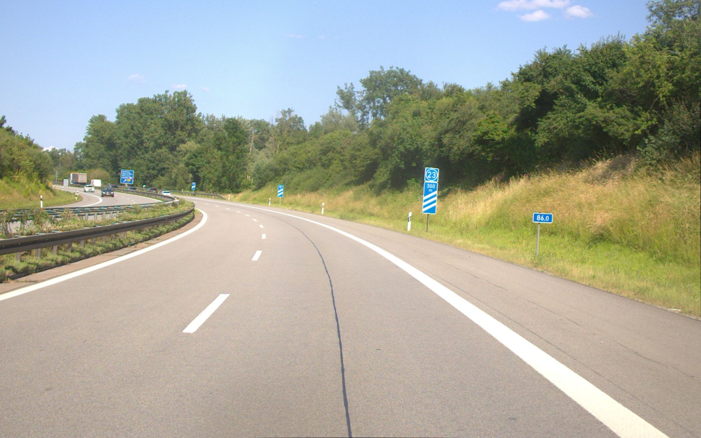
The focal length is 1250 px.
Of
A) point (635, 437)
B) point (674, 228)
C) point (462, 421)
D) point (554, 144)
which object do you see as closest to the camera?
point (635, 437)

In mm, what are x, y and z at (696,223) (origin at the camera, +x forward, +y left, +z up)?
(31934, -8883, -235)

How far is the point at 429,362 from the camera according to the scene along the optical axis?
1191cm

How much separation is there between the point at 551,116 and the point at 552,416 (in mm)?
60994

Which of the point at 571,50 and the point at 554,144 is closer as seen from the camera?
the point at 571,50

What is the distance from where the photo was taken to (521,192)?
61.6 meters

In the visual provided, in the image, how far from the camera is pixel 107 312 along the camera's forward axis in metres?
17.5

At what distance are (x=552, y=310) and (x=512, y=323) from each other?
2.20 meters

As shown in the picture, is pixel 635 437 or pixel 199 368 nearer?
pixel 635 437

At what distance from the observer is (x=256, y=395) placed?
9.87m

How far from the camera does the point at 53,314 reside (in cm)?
1697

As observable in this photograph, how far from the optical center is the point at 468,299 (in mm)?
19040

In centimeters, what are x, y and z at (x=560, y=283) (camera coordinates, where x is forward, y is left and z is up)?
(2298, -389, -125)

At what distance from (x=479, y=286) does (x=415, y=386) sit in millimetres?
12071

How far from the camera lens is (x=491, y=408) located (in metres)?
9.31

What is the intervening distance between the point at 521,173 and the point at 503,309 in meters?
56.5

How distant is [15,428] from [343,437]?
228 cm

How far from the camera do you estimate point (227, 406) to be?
9321mm

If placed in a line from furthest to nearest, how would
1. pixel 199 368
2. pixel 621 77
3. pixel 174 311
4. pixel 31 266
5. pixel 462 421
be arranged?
pixel 621 77 > pixel 31 266 > pixel 174 311 > pixel 199 368 > pixel 462 421

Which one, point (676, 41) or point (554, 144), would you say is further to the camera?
point (554, 144)

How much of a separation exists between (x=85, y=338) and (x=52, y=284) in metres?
9.36

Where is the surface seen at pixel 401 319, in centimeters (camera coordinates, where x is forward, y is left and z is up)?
(1612, -69, -134)

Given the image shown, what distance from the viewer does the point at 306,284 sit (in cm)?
2281
